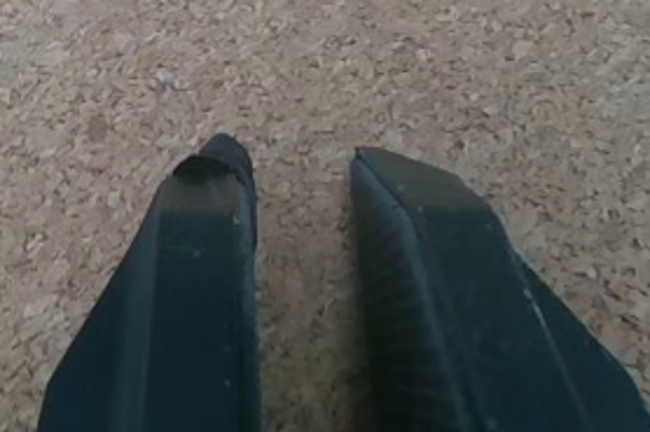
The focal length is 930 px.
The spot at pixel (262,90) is 0.0cm above the work surface.
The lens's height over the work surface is 9.1cm.
